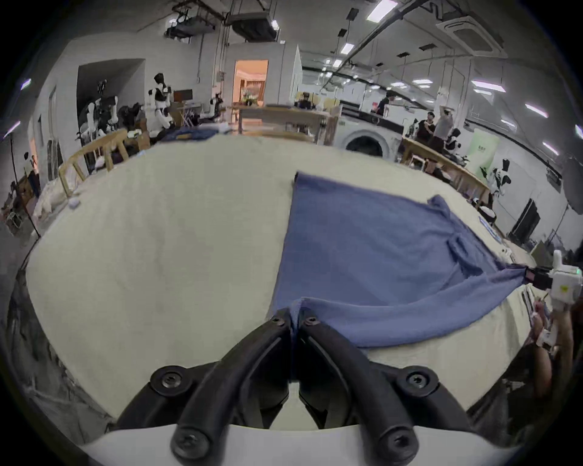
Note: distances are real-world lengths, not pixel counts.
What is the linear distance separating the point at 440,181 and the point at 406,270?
1243mm

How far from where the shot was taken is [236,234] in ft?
0.848

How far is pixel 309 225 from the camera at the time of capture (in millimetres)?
294

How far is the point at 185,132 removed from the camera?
26.91 inches

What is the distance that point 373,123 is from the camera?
3.587ft

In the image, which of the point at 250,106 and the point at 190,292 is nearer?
the point at 190,292

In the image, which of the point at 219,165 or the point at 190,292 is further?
the point at 219,165

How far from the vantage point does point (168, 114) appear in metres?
2.251

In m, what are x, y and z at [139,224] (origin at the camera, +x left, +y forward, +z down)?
(0.283, 0.240, -0.016)

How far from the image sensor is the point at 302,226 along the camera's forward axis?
29.0 centimetres

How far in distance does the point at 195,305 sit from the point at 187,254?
3.23 inches

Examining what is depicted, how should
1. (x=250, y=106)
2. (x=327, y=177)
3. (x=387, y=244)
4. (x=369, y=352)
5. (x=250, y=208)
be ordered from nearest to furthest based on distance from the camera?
1. (x=369, y=352)
2. (x=387, y=244)
3. (x=250, y=208)
4. (x=327, y=177)
5. (x=250, y=106)

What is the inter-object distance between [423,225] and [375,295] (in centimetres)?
29.5

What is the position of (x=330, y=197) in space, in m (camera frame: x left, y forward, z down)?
(-0.085, 0.367, -0.080)

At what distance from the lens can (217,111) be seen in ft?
8.903

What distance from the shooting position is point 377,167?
71.2 centimetres

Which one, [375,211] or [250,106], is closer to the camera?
[375,211]

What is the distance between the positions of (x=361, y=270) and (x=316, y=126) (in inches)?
63.52

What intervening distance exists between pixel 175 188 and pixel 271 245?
0.933 feet

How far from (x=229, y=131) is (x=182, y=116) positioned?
1.359 meters

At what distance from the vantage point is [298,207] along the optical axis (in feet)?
1.073

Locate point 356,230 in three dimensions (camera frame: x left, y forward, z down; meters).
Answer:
(-0.115, 0.291, -0.006)

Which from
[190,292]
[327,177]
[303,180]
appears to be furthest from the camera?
[327,177]
